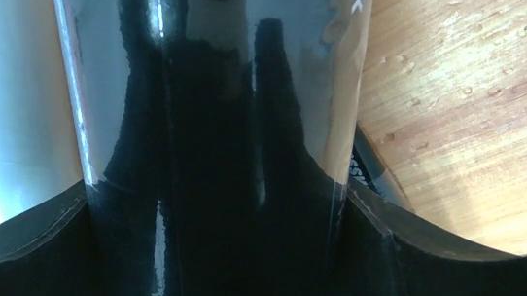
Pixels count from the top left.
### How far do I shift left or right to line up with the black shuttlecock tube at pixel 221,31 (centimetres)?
right by 0.6

